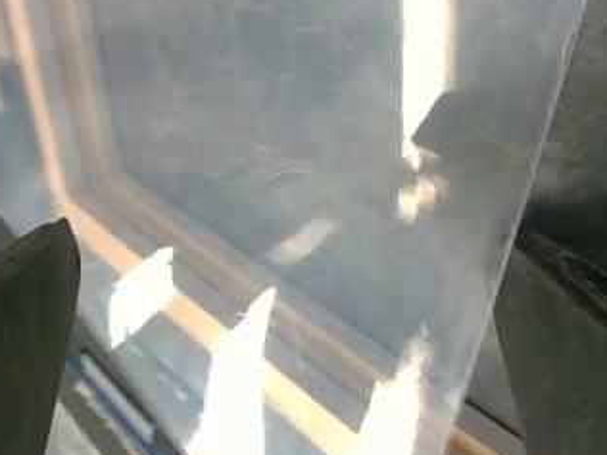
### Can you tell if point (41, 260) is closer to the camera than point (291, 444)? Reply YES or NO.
YES

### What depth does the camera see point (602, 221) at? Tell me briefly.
5.3 in, roughly.

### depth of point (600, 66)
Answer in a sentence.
Its depth is about 4.8 in.

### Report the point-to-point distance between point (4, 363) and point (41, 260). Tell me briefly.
~0.7 in

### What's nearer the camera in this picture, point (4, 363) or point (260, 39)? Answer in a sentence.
It looks like point (4, 363) is nearer.

